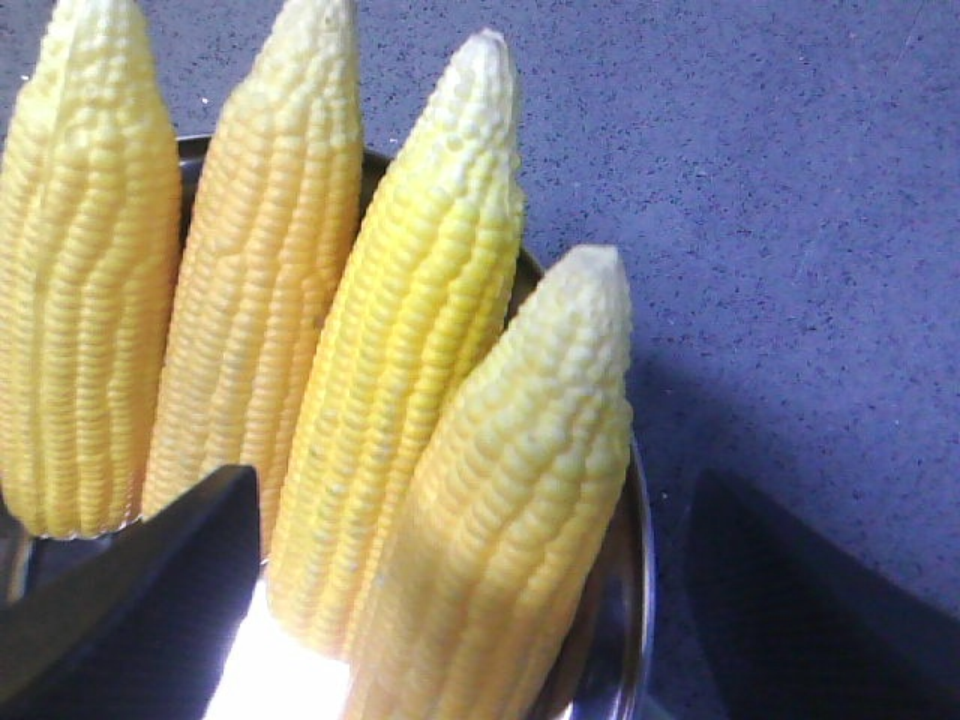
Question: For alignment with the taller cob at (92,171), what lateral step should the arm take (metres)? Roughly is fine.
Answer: 0.09 left

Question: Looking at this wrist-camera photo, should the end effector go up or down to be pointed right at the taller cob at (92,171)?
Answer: up

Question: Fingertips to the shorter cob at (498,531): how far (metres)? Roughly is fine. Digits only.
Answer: 0.04

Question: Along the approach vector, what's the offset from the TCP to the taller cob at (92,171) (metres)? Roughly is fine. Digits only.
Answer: 0.09

